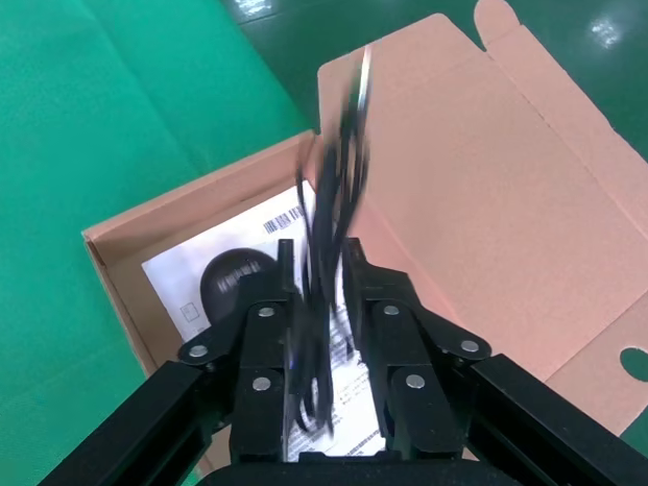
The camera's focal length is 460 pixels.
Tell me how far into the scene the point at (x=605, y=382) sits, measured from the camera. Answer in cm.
31.2 centimetres

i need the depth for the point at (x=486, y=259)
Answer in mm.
330 millimetres

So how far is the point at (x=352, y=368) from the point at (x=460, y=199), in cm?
14.7 centimetres

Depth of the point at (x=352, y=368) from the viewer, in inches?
12.9 inches

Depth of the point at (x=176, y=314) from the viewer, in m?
0.310 metres

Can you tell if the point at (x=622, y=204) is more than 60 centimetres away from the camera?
no

